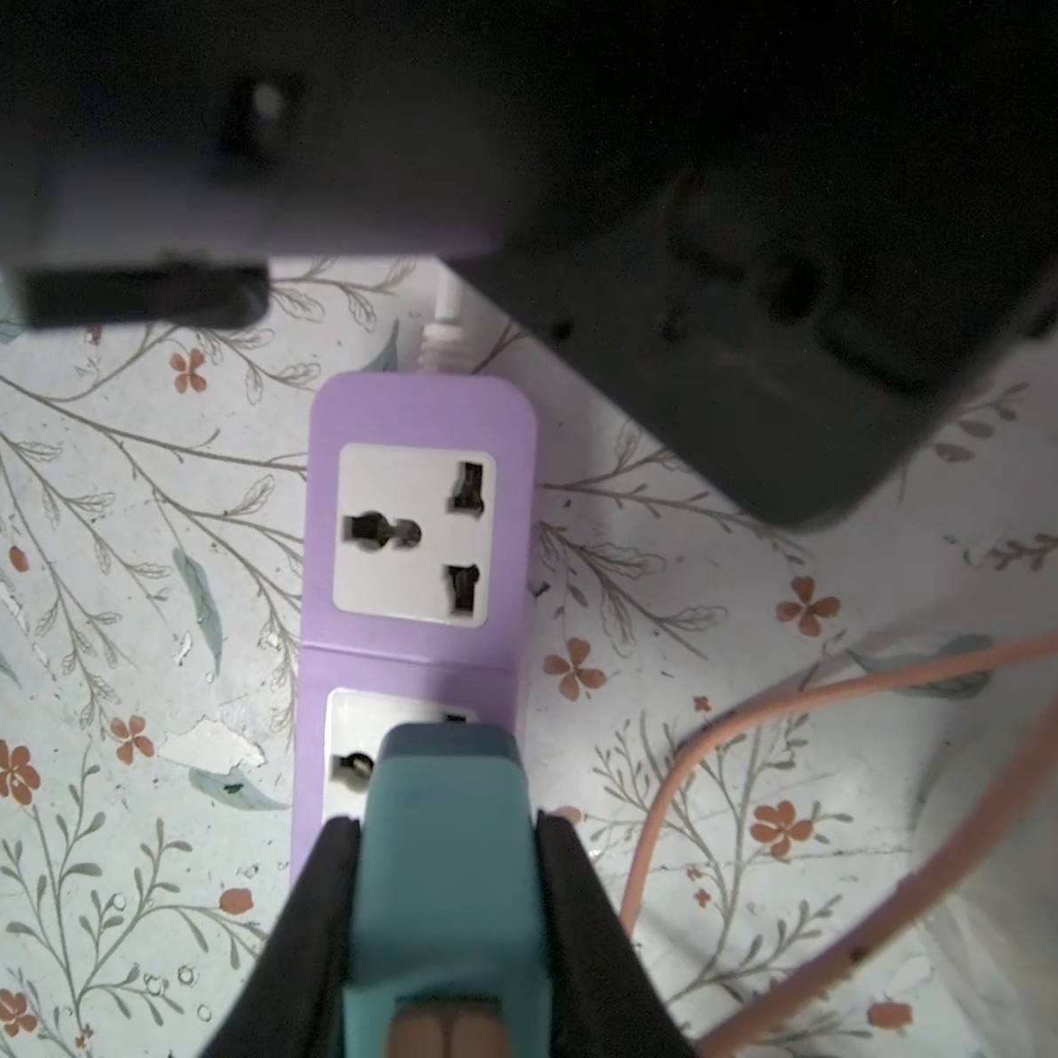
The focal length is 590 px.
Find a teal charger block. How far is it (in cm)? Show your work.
Location: (450, 923)
Edges: (354, 890), (540, 890)
Span in pixels = 540 − 354 = 186 px
Actual span ≈ 2.4 cm
Depth = focal length × actual span ÷ span in pixels = 590 × 2.4 ÷ 186 = 7.6 cm
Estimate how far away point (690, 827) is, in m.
0.146
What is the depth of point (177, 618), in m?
0.173
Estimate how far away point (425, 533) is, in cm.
12.1
